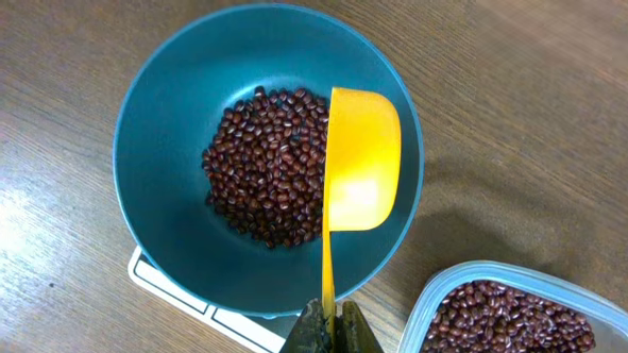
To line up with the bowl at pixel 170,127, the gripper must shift left.
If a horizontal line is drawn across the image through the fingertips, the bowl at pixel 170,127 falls above it.
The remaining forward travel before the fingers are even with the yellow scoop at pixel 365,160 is 1.7 inches.
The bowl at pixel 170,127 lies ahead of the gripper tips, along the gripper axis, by 5.6 inches.
